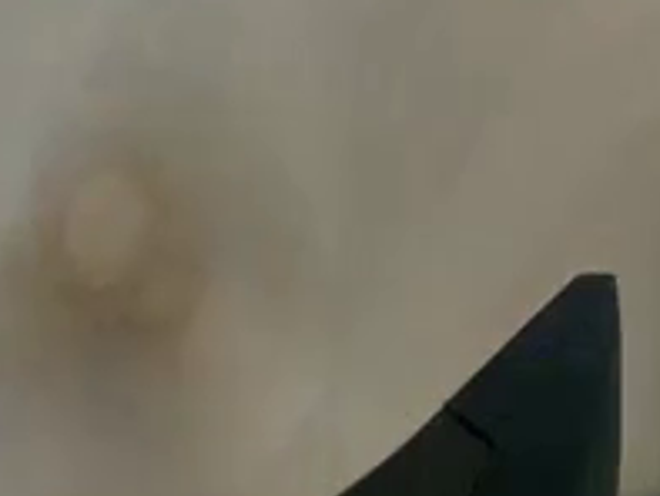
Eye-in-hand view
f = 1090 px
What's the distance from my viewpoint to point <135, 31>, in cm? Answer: Close to 14.7 cm.
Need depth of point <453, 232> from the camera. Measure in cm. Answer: Somewhere near 15.0 cm.
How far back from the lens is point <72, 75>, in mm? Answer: The depth is 149 mm.
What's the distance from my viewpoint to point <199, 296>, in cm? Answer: Around 15.5 cm.
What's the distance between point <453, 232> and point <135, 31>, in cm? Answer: Close to 4.9 cm.
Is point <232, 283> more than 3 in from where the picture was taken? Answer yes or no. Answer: yes
